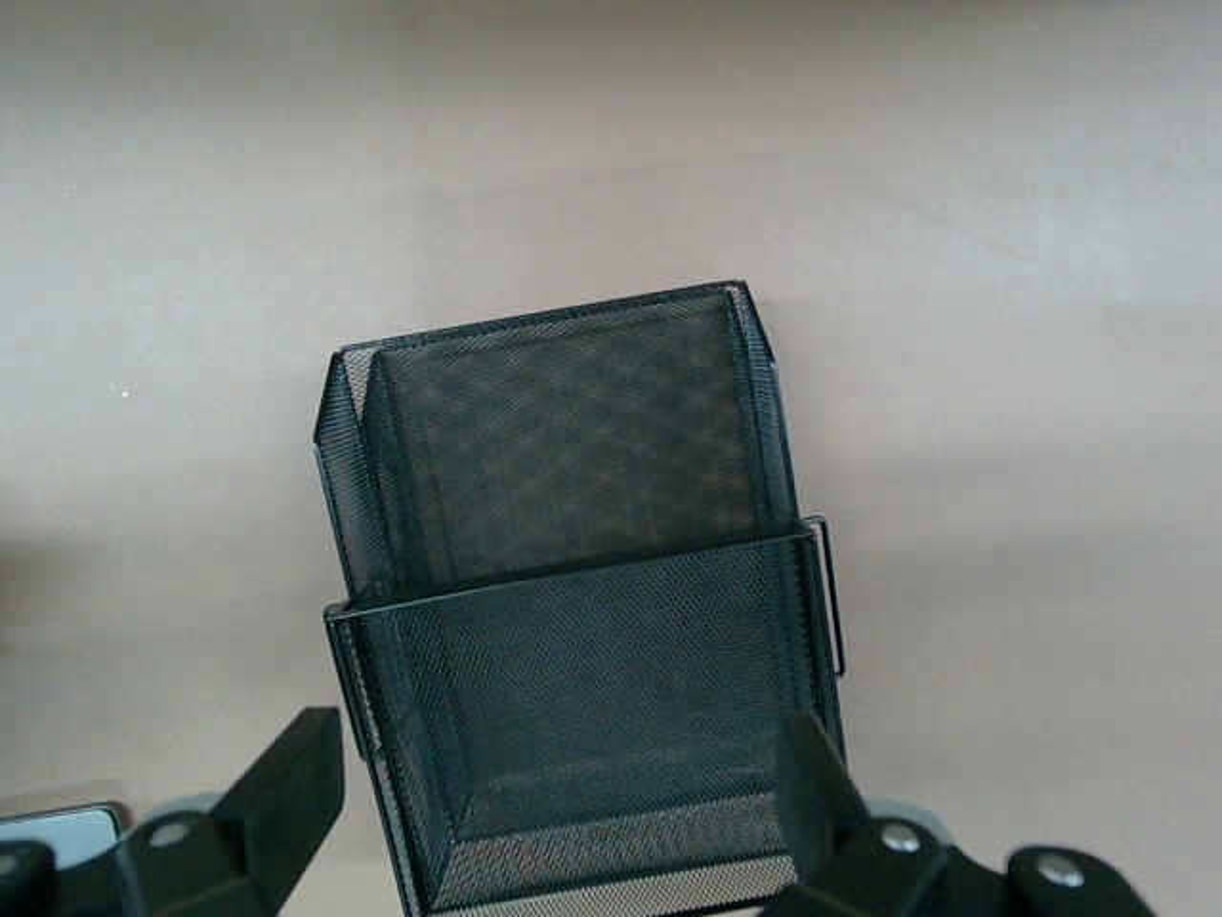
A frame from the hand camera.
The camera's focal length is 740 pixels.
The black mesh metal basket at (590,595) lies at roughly 512 mm from the camera.
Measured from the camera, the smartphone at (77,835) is 535 mm away.
